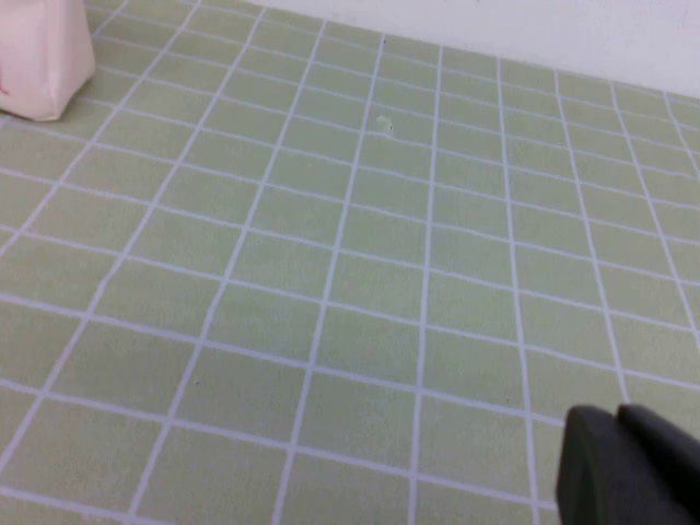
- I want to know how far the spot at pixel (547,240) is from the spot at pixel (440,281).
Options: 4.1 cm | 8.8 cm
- 8.8 cm
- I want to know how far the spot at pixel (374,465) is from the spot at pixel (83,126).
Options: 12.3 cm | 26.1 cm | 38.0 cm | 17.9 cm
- 26.1 cm
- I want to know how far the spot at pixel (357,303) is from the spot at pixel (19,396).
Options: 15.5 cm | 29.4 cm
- 15.5 cm
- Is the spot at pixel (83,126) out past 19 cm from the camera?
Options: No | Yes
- Yes
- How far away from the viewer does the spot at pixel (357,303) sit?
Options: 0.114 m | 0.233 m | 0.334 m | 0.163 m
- 0.334 m
